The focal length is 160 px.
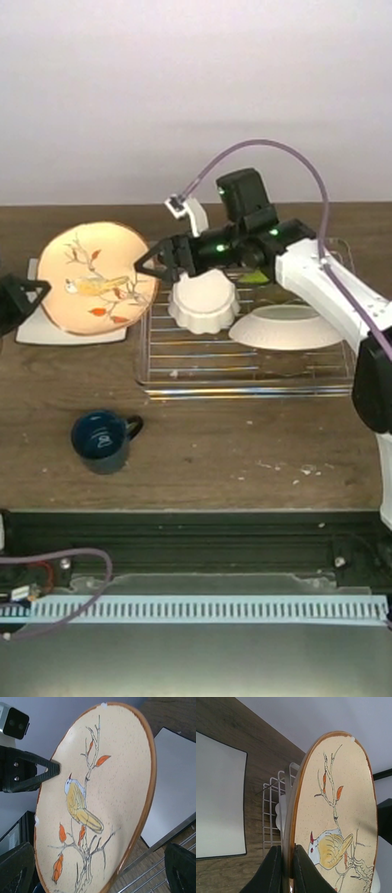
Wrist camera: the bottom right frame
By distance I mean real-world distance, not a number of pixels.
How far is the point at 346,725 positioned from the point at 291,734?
0.184m

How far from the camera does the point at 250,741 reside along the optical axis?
0.408 metres

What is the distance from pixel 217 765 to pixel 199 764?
1.30 inches

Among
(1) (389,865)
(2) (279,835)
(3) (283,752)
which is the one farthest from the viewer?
(1) (389,865)

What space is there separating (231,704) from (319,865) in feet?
1.372

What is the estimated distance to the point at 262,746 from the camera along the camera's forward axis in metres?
0.439

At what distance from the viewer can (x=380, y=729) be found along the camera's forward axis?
56.8cm

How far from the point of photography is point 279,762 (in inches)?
19.19

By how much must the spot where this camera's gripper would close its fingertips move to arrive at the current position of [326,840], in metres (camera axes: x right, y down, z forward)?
(0.033, 0.005, 0.050)

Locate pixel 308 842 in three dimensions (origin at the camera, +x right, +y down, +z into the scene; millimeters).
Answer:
(11, 36, 122)

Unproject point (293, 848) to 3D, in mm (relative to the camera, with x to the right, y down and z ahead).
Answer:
(0, 27, 80)

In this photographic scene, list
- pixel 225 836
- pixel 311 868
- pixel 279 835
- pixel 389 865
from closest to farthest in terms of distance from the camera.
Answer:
1. pixel 311 868
2. pixel 225 836
3. pixel 279 835
4. pixel 389 865

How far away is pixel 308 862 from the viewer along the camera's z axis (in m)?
0.069

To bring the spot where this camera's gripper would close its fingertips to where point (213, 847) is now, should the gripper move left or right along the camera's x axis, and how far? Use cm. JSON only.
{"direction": "left", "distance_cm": 11.8}

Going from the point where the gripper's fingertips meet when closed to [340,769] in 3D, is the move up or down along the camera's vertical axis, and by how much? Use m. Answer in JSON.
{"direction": "up", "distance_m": 0.061}

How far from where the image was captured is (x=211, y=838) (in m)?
0.236

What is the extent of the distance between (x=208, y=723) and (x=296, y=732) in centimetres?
30.1

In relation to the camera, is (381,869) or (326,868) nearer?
(326,868)

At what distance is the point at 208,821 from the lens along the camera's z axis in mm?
239

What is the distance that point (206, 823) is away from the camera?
23.6cm

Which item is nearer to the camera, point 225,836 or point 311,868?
point 311,868

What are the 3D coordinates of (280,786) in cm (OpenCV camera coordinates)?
(-3.8, -2.4, 45.7)

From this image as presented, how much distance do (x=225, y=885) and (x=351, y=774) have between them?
0.844 feet

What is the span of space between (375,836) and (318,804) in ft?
0.471

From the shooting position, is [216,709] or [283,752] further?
[283,752]

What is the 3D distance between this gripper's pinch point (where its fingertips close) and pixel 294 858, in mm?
21

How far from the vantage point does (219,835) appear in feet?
0.814
